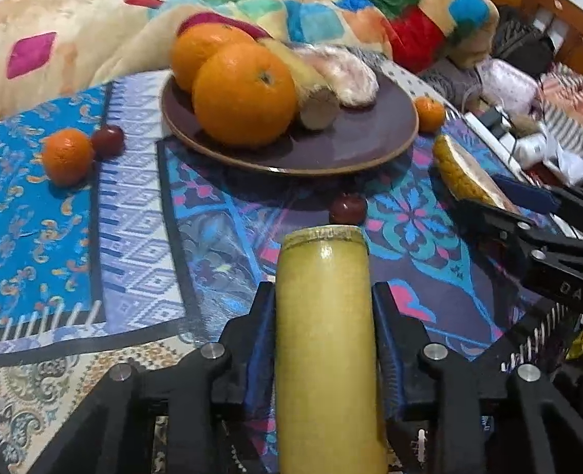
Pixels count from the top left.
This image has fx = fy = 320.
The scene depth at the point at (138, 154) is 0.187 metres.
The front-to-back separation from the point at (110, 229) back to the point at (178, 164) is 0.026 metres.
The distance from the camera to the point at (102, 175) is 0.173 metres.
The point at (134, 192) appears at a camera distance of 0.166 metres.
The estimated distance from the point at (252, 322) to the point at (110, 229) is 0.107 metres.
The point at (567, 94) sits 0.630 metres from the camera.
Straight-line distance, the point at (134, 192) to the point at (567, 94): 1.140 metres.
Measured point to point, the point at (102, 175) and the point at (138, 154) are 0.028 metres apart.
